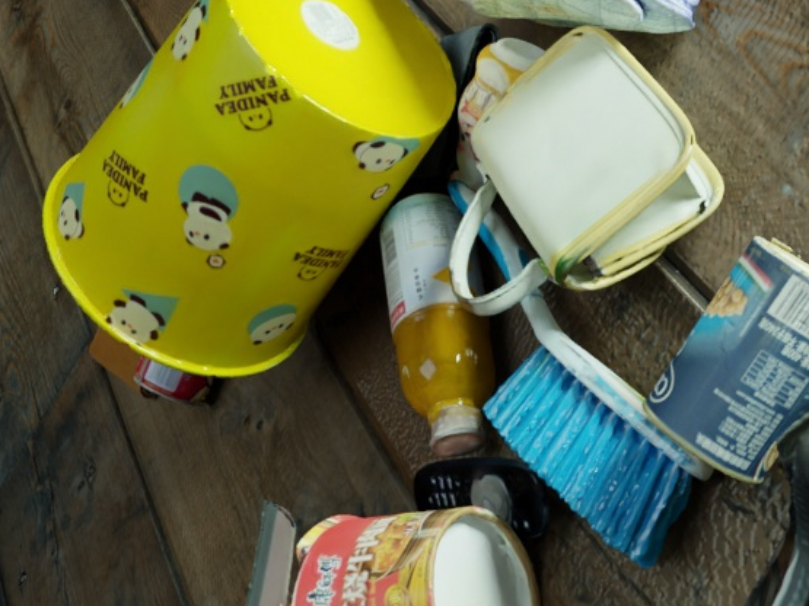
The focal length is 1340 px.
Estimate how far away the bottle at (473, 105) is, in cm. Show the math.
Edge pixels: (518, 38), (452, 178)
Real size ≈ 10.8 cm
Size in pixels = √((518 - 452)² + (178 - 38)²) = 155 px
Distance = focal length · real size / size in pixels = 1340 · 10.8 / 155 = 93.4 cm
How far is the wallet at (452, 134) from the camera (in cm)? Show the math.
Edge pixels: (473, 26), (421, 193)
Real size ≈ 13.2 cm
Size in pixels = √((473 - 421)² + (193 - 26)²) = 175 px
Distance = focal length · real size / size in pixels = 1340 · 13.2 / 175 = 101.1 cm
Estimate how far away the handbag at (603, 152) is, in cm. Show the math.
Edge pixels: (454, 290), (678, 104)
Real size ≈ 18.4 cm
Size in pixels = √((678 - 454)² + (290 - 104)²) = 291 px
Distance = focal length · real size / size in pixels = 1340 · 18.4 / 291 = 84.7 cm
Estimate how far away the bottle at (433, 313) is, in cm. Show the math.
Edge pixels: (415, 195), (462, 455)
Real size ≈ 18.2 cm
Size in pixels = √((462 - 415)² + (455 - 195)²) = 264 px
Distance = focal length · real size / size in pixels = 1340 · 18.2 / 264 = 92.4 cm
